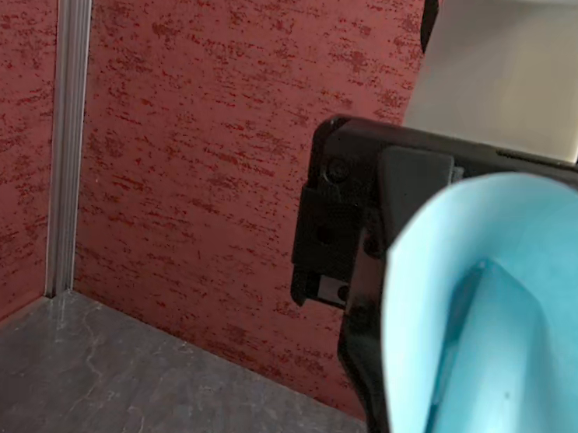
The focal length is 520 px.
What's the distance between the point at (572, 118) and the point at (278, 89)? Use centimeters. Use a full sentence.
The real-world distance between the point at (572, 118) and the point at (278, 89) is approximately 61.7 cm.
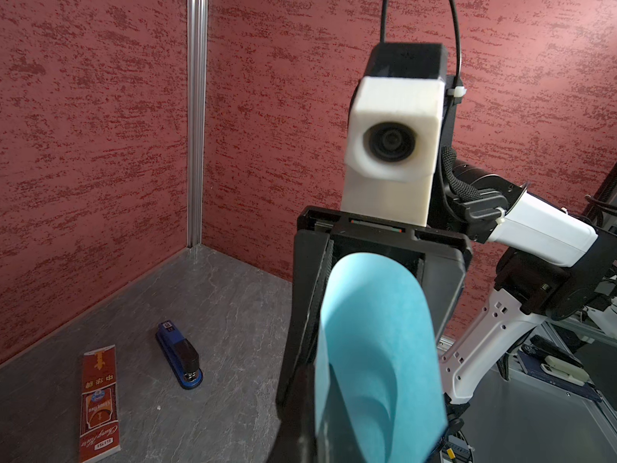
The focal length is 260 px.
What's the distance between the point at (323, 51) and the point at (116, 377)? Use centimeters. Use a full sentence.
The real-world distance between the point at (323, 51) and the point at (116, 377) is approximately 78.5 cm.
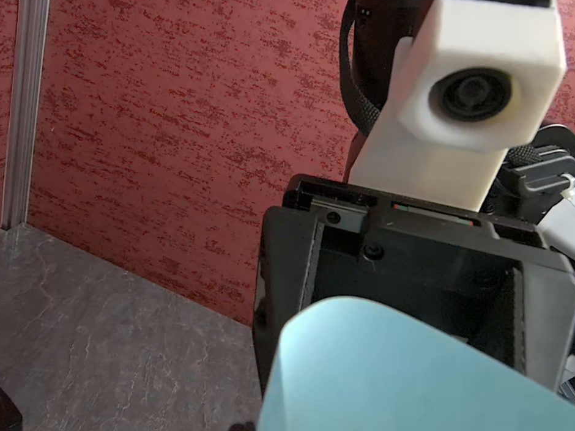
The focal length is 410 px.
What's the distance between the point at (267, 153) and the point at (124, 32)? Use centimeters. Use a full sentence.
The real-world distance between the point at (267, 153) and the point at (124, 32) is approximately 31.1 cm.
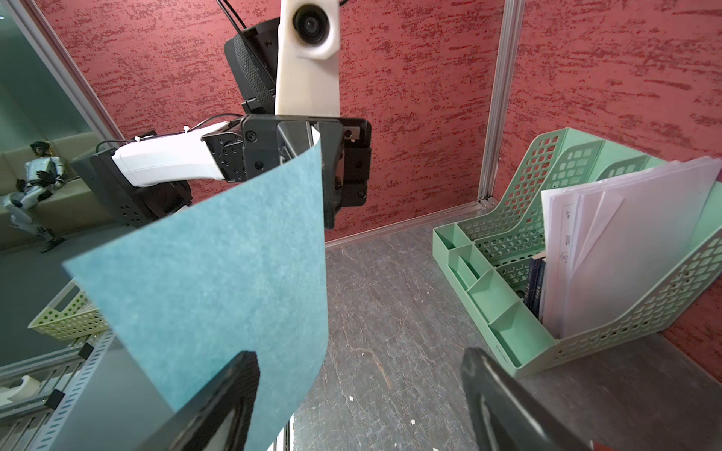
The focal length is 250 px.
What's the distance between the point at (440, 273) and the point at (108, 182)? Use centimeters. Use a full sentence.
The real-world distance between the point at (440, 273) and the point at (108, 182) is approximately 67.7 cm.
